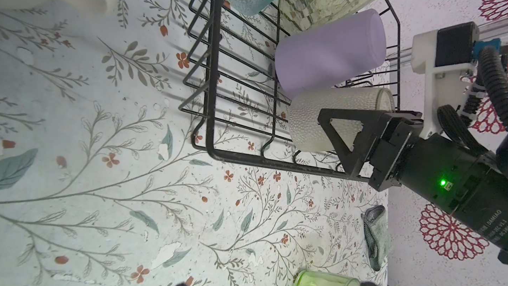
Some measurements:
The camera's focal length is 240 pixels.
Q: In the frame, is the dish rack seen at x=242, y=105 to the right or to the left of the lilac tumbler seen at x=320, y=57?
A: left
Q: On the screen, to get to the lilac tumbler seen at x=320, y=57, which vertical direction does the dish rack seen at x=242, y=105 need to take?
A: up
